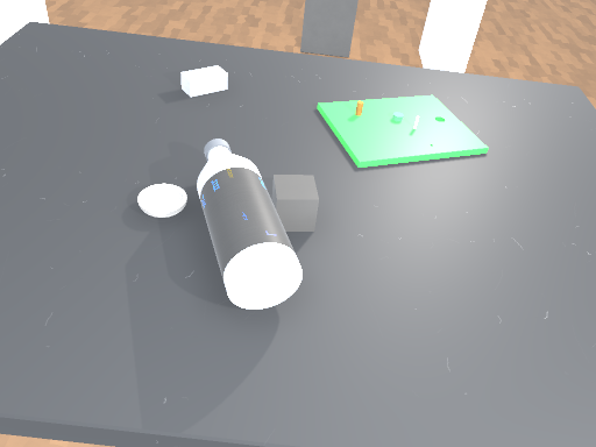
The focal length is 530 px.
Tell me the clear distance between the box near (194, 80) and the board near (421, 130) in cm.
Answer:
14 centimetres.
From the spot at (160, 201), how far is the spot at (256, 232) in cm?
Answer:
17 centimetres.
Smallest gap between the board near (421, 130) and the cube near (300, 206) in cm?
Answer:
11 centimetres.
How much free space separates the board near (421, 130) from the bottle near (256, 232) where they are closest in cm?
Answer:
15 centimetres.
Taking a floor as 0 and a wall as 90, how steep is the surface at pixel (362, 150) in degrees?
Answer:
0 deg.
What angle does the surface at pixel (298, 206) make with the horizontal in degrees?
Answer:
90 deg.
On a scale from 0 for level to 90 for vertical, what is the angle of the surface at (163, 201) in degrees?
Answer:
0 deg.
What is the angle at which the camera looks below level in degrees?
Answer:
40 deg.
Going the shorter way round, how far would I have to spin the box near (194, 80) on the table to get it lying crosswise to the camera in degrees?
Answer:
35 deg.
